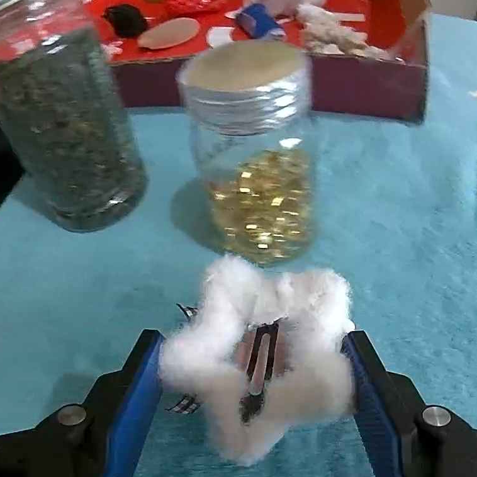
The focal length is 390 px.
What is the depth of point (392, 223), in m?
0.162
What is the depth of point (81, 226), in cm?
18.0
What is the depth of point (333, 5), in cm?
34.0
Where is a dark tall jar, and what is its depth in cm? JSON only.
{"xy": [35, 61], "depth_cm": 11.7}
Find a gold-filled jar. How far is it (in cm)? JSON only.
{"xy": [245, 92], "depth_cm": 10.1}
